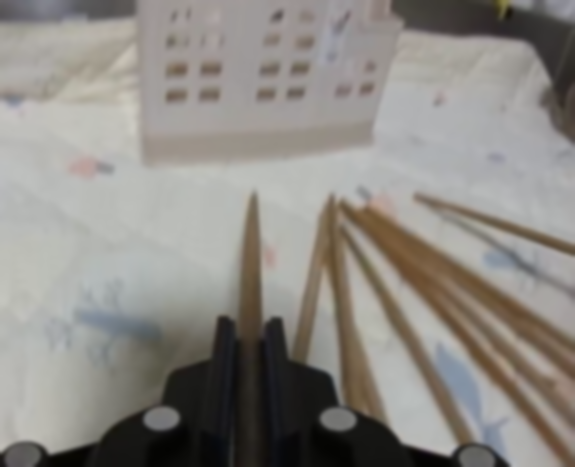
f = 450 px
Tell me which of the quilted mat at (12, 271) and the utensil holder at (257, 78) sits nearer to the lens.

It's the quilted mat.

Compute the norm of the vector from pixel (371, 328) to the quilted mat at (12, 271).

Roughly 20.3 cm in a straight line.

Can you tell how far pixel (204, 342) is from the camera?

About 21.4 cm.

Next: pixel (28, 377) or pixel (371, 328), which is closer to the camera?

Pixel (28, 377), I think.

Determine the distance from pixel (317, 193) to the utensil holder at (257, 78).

It's about 9.0 cm.

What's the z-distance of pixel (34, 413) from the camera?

That's 16.7 cm.

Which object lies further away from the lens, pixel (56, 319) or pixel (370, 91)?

My answer is pixel (370, 91).

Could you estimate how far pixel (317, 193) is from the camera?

31.4 cm from the camera.

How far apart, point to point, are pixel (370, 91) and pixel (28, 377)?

I'd say 30.2 cm.

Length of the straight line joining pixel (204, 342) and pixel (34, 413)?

That's roughly 9.0 cm.

